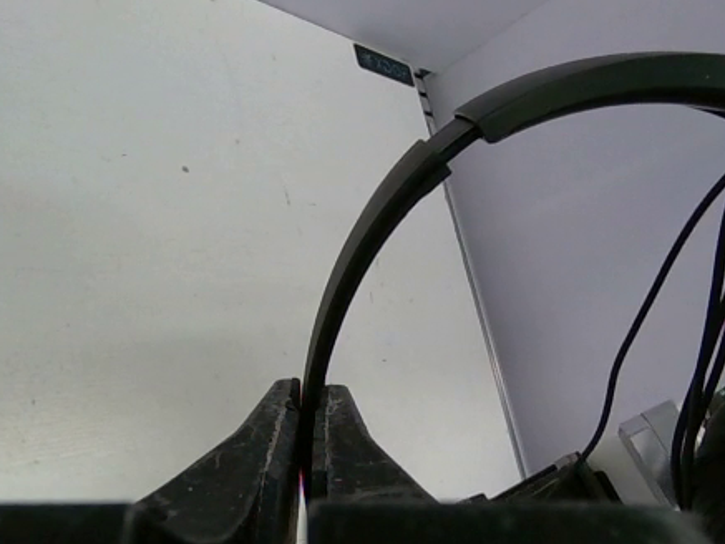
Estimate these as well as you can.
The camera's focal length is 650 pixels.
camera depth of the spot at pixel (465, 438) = 28.1 in
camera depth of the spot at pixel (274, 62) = 27.5 in
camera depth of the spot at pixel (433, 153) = 4.5 in
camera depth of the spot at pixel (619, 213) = 30.6 in
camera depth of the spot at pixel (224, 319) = 21.2 in
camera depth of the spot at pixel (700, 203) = 28.4 in
